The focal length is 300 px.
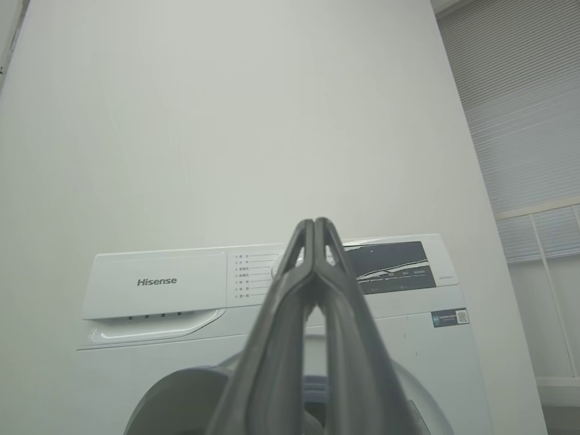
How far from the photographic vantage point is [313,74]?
121.8cm

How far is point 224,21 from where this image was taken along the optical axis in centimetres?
122.7

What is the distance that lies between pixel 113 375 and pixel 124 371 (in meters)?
0.014

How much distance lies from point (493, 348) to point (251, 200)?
1.070 m

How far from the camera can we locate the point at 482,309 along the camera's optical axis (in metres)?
1.076

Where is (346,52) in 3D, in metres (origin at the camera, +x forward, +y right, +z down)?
(1.273, 0.247, -0.735)

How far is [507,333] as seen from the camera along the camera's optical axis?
1081mm

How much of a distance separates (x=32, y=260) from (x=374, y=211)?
1.111 meters

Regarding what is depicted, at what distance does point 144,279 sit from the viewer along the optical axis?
0.460 m

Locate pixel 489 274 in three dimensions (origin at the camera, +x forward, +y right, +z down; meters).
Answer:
(1.101, 0.787, 0.229)

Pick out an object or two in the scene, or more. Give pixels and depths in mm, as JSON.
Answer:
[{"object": "control panel", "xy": [389, 266], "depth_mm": 500}]

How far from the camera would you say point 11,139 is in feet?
3.319

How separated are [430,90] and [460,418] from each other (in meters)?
1.275

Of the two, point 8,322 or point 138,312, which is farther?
point 8,322

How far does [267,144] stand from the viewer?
110.8 cm

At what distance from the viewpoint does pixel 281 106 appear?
3.791 feet

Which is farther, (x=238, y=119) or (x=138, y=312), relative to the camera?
(x=238, y=119)
